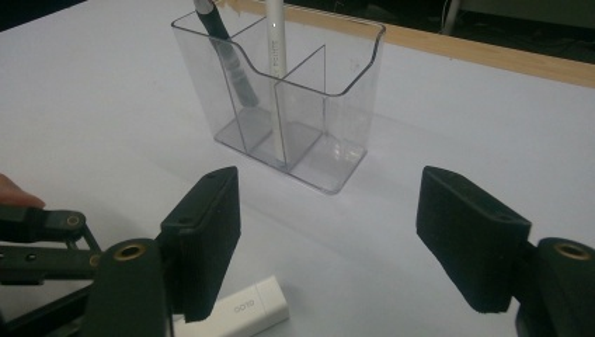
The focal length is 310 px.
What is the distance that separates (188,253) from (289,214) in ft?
0.494

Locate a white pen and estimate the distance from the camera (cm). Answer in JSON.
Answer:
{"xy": [275, 42], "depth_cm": 20.8}

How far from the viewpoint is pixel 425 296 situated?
17.2cm

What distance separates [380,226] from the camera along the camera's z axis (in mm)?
204

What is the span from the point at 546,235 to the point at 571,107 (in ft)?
0.546

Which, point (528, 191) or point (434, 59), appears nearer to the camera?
point (528, 191)

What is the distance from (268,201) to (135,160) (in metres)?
0.127

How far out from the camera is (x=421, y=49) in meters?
0.403

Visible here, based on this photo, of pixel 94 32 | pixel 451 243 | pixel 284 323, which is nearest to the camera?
pixel 451 243

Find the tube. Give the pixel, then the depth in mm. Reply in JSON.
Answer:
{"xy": [246, 309], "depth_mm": 152}

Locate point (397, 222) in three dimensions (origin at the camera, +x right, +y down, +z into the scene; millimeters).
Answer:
(68, 37, 206)

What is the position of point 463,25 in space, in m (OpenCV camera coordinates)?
(1.007, -0.863, 1.835)

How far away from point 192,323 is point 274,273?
0.179ft

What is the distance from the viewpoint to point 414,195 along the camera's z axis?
22.1cm

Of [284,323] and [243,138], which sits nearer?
[284,323]

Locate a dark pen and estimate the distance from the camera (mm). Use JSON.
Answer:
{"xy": [229, 48], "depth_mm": 180}

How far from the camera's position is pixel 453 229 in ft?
0.261

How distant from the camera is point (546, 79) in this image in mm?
343

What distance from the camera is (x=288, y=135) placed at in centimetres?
20.5

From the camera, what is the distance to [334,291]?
0.579 ft
